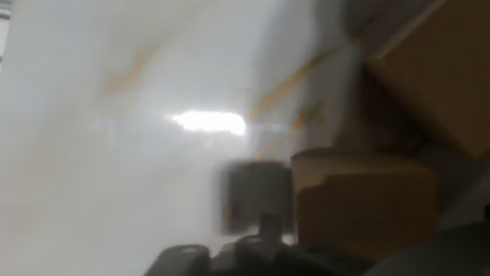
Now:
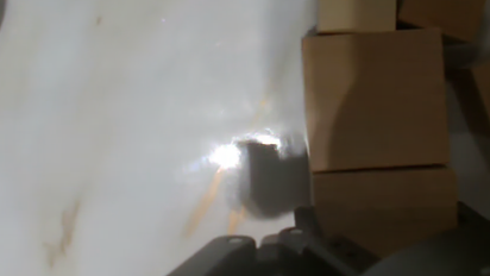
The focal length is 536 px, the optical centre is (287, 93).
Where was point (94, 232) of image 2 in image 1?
[161, 80]
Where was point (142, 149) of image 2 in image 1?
[239, 18]
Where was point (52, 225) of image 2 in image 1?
[123, 57]
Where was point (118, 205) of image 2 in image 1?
[194, 63]
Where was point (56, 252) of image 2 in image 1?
[116, 85]
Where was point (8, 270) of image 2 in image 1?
[61, 84]
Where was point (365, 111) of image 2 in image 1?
out of view
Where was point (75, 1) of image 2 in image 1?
out of view
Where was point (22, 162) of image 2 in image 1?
out of view
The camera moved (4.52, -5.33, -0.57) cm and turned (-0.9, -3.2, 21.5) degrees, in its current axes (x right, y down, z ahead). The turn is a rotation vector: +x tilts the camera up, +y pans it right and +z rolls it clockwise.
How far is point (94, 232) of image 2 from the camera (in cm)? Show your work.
In image 1: (161, 80)
Lens distortion: small
Without the rotation = (161, 80) rotated by (0.9, 3.2, -21.5) degrees = (194, 113)
Disparity in y = 113 - 232 = -119 px
Pixels from centre = 113 - 93 = 20 px
Depth = (focal length * move down - pixels from centre * move ahead) / disparity = (536 * (-5.33) - 20 * (-0.57)) / (-119) = (-2856.88 - (-11.4)) / (-119) = -2845.48 / (-119) = 23.9 cm
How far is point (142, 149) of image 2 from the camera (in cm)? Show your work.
In image 1: (239, 18)
Lens distortion: small
Without the rotation = (239, 18) rotated by (0.9, 3.2, -21.5) degrees = (243, 27)
Disparity in y = 27 - 149 = -122 px
Pixels from centre = 27 - 93 = -66 px
Depth = (focal length * move down - pixels from centre * move ahead) / disparity = (536 * (-5.33) - (-66) * (-0.57)) / (-122) = (-2856.88 - 37.62) / (-122) = -2894.5 / (-122) = 23.7 cm
